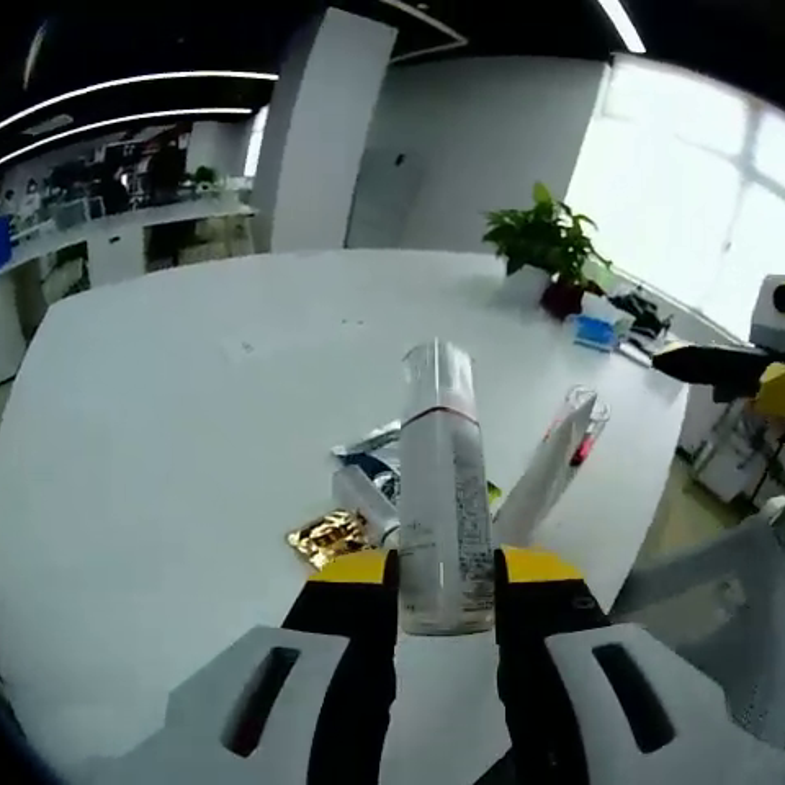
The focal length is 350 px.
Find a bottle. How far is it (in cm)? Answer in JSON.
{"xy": [442, 506], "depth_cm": 11.3}
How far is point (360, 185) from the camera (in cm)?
292.4
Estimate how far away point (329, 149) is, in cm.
204.9
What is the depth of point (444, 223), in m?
2.627
